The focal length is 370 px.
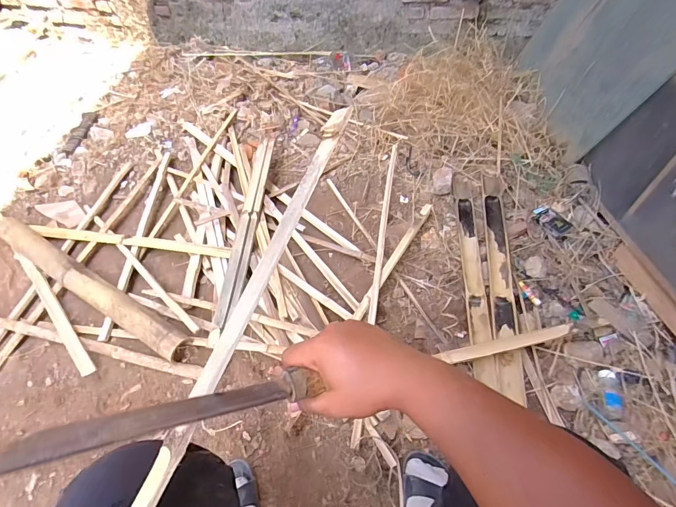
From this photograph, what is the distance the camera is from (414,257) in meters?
1.099

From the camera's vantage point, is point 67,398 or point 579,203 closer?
point 67,398

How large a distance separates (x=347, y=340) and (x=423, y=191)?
1.024 metres

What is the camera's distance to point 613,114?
3.812 ft

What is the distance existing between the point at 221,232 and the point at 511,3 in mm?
1666

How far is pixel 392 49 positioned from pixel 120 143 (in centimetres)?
133.1

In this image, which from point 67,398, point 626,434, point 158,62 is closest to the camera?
point 626,434

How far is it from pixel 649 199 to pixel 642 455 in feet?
2.026

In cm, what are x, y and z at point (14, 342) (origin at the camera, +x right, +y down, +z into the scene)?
(-80.1, 21.9, 91.8)

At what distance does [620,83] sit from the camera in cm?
117.0

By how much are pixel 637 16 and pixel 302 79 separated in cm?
121.8

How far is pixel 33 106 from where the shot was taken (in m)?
1.627

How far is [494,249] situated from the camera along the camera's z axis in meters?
1.058

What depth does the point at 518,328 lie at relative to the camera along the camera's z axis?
91.9 centimetres

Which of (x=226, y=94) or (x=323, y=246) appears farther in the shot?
(x=226, y=94)

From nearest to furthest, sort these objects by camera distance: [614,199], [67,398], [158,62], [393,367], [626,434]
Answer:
[393,367] → [626,434] → [67,398] → [614,199] → [158,62]

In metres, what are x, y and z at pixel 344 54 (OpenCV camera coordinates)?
(0.031, -0.986, 1.843)

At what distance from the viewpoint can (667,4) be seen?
1080 millimetres

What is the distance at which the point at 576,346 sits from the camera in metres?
0.890

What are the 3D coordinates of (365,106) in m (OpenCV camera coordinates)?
(0.115, -0.618, 1.557)

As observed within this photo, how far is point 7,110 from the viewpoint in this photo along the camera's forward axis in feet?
5.358

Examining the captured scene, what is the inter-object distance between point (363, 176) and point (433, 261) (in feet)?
1.454

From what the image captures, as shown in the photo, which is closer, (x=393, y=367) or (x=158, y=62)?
(x=393, y=367)
